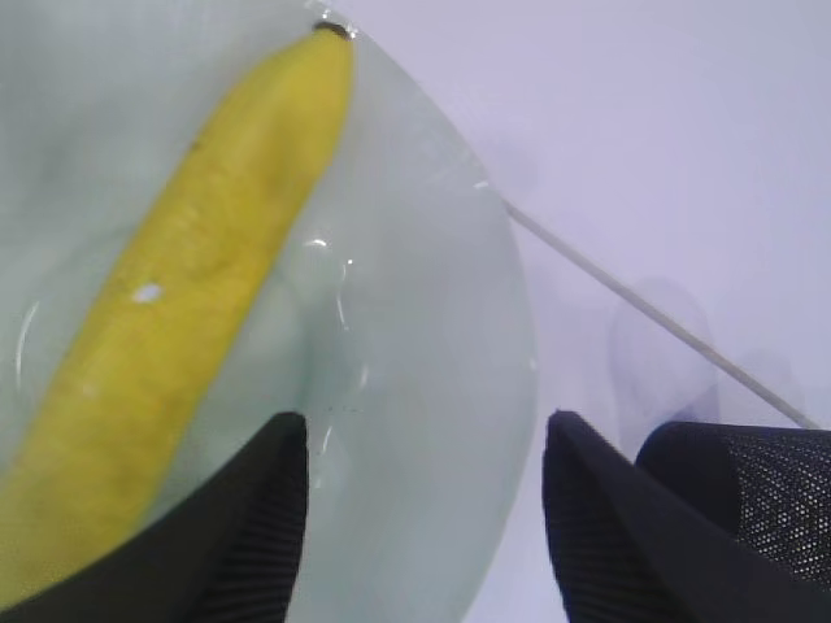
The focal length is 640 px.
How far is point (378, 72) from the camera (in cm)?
20.2
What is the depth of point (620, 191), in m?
0.336
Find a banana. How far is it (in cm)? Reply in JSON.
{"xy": [157, 334], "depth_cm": 16.1}
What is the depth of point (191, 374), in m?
0.168
